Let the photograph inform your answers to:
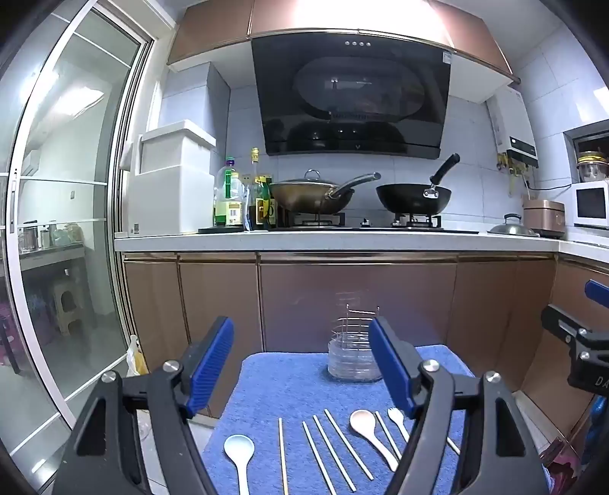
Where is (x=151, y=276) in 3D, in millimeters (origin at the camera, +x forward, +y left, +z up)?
(643, 485, -65)

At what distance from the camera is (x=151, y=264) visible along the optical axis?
25.09 inches

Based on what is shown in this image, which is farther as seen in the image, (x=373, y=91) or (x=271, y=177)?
(x=271, y=177)

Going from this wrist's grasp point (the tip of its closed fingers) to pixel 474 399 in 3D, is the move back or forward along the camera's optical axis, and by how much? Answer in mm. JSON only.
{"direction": "back", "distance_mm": 74}

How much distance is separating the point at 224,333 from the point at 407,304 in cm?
58.8

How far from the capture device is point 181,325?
658 mm

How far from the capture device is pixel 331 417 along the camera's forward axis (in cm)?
37.0

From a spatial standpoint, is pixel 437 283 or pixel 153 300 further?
pixel 153 300

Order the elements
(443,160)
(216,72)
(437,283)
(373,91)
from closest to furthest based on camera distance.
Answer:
(437,283) < (373,91) < (216,72) < (443,160)

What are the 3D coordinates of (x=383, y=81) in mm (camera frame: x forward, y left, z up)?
(687, -324, 686)

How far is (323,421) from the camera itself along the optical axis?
36.5 centimetres

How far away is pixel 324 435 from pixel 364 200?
101.1 cm

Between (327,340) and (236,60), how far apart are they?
4.020 feet

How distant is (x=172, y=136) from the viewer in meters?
0.587

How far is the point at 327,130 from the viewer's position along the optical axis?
949 mm

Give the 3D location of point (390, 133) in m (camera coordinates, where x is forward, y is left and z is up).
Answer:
(0.927, -0.417, 0.574)

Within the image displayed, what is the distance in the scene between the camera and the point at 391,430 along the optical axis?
1.034 ft

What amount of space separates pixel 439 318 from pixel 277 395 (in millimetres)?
493

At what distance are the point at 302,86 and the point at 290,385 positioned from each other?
0.988 meters

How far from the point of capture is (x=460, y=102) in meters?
0.934

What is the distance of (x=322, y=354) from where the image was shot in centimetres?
61.3

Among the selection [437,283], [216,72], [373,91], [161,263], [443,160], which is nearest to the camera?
[437,283]

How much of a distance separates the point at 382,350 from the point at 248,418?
41.4 centimetres

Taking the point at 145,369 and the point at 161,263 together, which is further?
the point at 145,369

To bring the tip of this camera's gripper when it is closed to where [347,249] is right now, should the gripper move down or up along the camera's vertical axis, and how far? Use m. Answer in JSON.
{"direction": "up", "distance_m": 0.052}

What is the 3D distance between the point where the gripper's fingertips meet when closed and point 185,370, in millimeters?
73

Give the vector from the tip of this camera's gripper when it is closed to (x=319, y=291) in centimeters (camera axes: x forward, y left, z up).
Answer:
(46.9, -4.7, -5.6)
